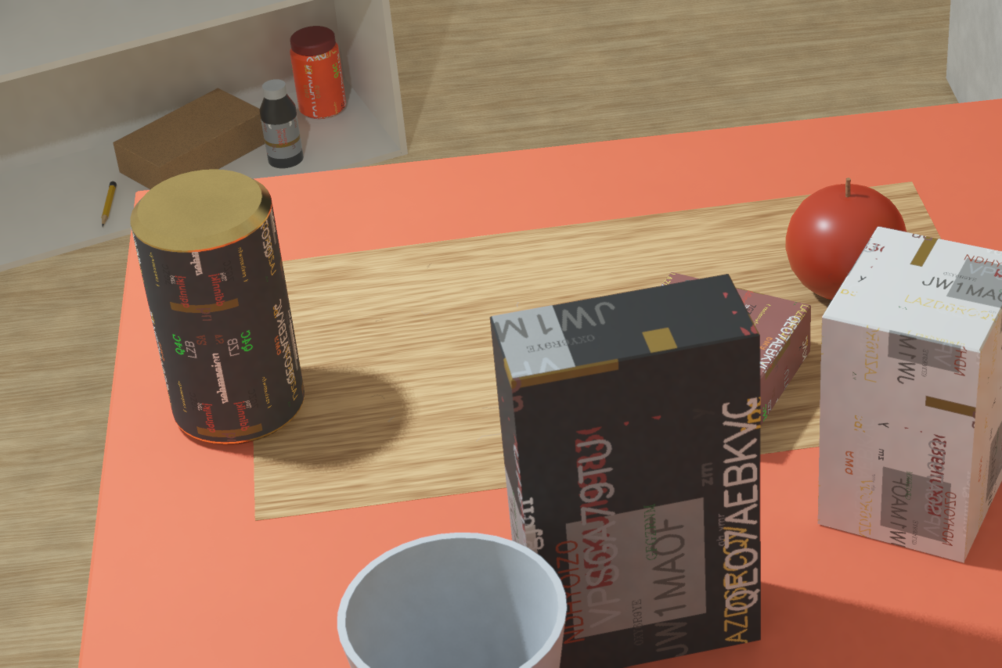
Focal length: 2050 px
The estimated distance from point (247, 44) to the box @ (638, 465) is two thousand seventy-three millimetres.
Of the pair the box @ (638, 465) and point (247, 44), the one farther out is point (247, 44).
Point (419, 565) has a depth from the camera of eight hundred six millimetres.
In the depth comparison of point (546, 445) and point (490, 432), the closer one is point (546, 445).
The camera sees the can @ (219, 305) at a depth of nine hundred forty-seven millimetres.
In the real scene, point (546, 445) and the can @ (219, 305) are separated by two hundred twenty-seven millimetres, point to point.
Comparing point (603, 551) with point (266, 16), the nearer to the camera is point (603, 551).
